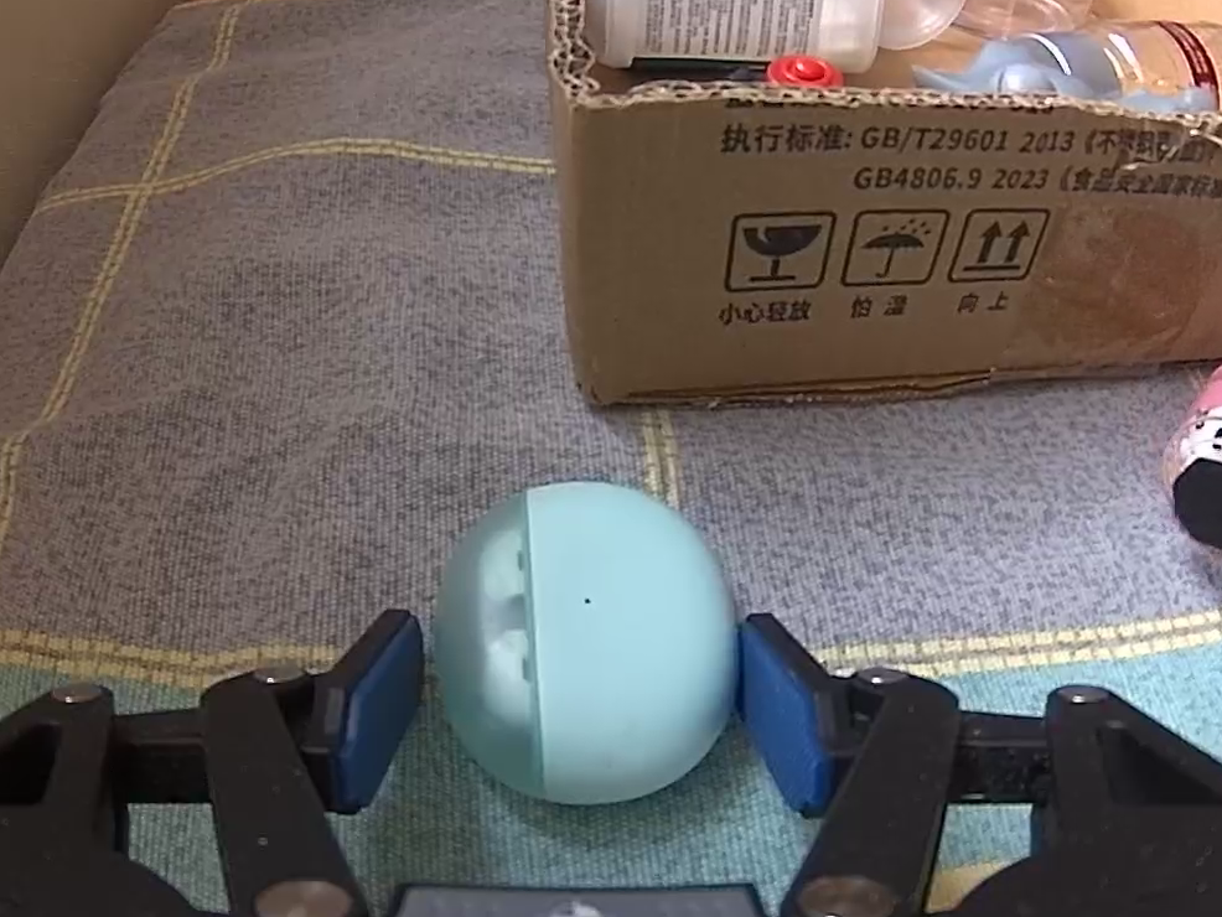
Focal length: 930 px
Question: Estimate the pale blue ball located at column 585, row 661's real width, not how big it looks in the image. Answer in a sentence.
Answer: The estimated width of the pale blue ball located at column 585, row 661 is 5 cm.

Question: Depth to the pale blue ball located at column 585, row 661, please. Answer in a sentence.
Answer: The z-distance from the camera to the pale blue ball located at column 585, row 661 is 13 cm.

